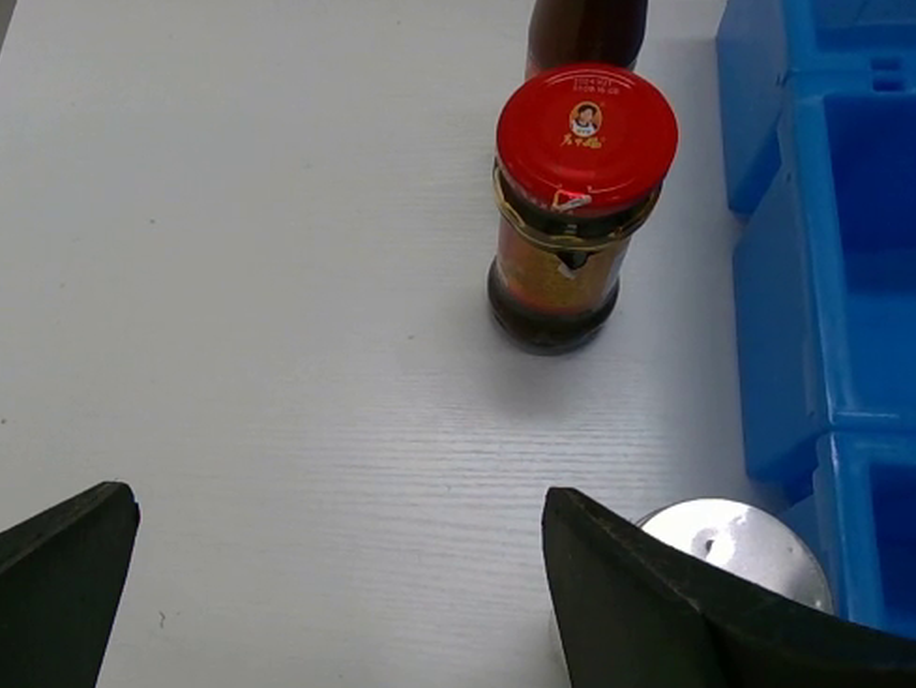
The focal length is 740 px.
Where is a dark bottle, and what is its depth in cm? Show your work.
Pixel: (592, 4)
Endpoints: (532, 19), (645, 19)
Apparent size = 645 - 532 = 113 px
Physical size: about 4.9 cm
Depth = focal length * physical size / apparent size = 740 * 4.9 / 113 = 32.1 cm
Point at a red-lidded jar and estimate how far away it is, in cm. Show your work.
Pixel: (589, 132)
Endpoints: (495, 177), (634, 231)
Apparent size = sqrt((634 - 495)^2 + (231 - 177)^2) = 149 px
Physical size: about 5.8 cm
Depth = focal length * physical size / apparent size = 740 * 5.8 / 149 = 28.8 cm
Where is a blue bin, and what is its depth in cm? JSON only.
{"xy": [871, 27], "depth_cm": 42.4}
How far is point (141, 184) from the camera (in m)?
0.459
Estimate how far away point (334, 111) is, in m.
0.458
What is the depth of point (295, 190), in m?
0.442
